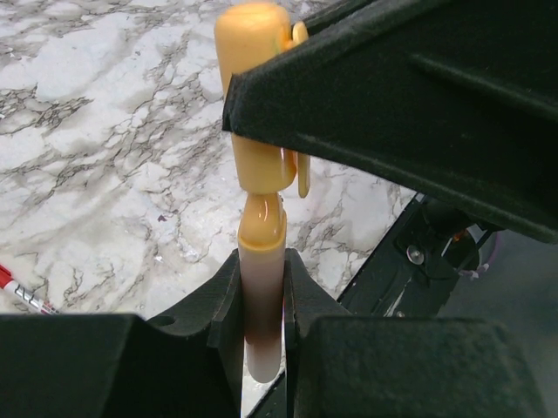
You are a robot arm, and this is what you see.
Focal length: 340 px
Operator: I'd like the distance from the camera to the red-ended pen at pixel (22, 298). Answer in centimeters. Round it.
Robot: 29
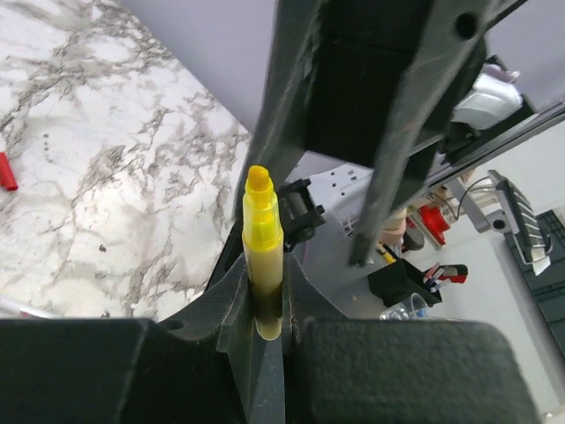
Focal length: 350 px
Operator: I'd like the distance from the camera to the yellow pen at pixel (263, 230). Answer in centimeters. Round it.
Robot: 8
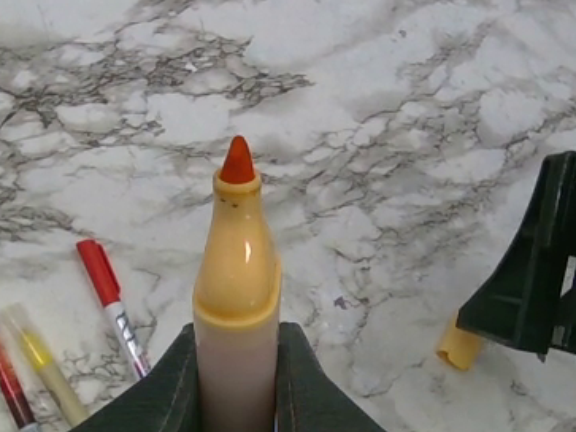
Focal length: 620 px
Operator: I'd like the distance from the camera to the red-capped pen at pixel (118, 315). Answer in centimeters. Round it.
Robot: 35
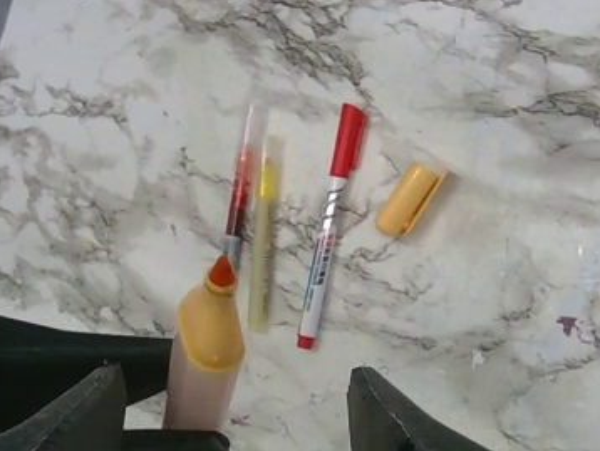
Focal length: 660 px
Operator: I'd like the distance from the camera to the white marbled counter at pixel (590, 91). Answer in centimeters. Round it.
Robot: 33
